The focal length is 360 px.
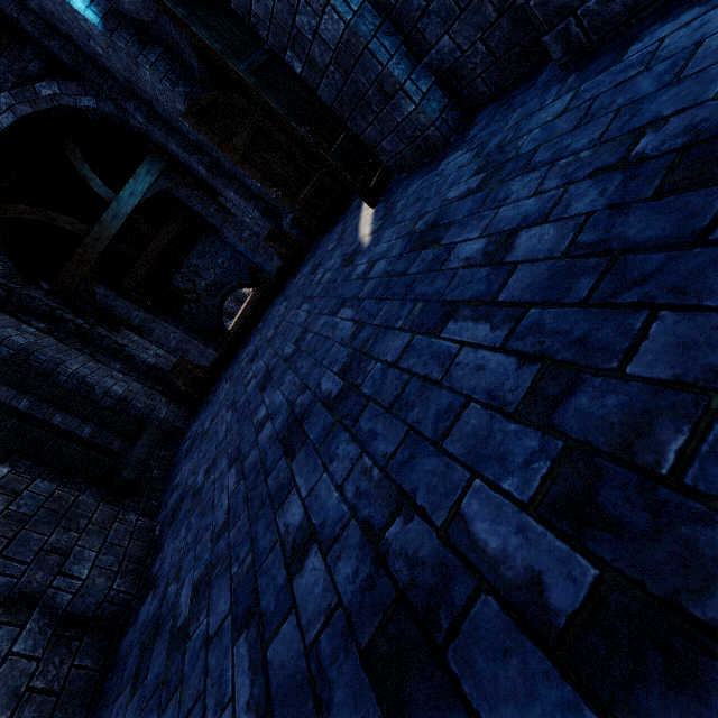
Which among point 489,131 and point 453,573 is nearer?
point 453,573

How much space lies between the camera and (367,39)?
8.84 ft

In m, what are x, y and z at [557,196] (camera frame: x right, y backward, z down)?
(0.78, -1.42, -0.64)

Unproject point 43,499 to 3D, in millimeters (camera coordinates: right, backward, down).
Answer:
(-2682, -3049, 1196)

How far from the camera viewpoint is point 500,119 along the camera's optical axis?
2447mm

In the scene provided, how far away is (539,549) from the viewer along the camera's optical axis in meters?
0.75

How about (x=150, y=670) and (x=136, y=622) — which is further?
(x=136, y=622)

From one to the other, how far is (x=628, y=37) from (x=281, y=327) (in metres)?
3.87

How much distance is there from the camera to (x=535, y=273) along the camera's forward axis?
126 centimetres

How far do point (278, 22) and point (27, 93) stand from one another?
7.69m

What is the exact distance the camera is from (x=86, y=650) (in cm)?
251

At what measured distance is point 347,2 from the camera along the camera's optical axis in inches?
103

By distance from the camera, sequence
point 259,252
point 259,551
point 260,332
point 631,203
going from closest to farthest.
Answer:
point 631,203 → point 259,551 → point 260,332 → point 259,252

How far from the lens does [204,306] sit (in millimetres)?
17562

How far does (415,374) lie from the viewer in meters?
1.50

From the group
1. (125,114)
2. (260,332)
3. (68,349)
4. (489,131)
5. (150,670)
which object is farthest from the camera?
(125,114)

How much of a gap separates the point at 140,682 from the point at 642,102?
11.6 feet

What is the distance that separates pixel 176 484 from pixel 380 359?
3.60 m

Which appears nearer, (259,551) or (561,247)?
(561,247)

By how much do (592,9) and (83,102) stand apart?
31.8 ft

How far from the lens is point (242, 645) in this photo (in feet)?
4.54

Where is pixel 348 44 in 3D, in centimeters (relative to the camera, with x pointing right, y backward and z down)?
(-8, -276, -242)

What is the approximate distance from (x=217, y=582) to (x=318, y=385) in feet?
3.93
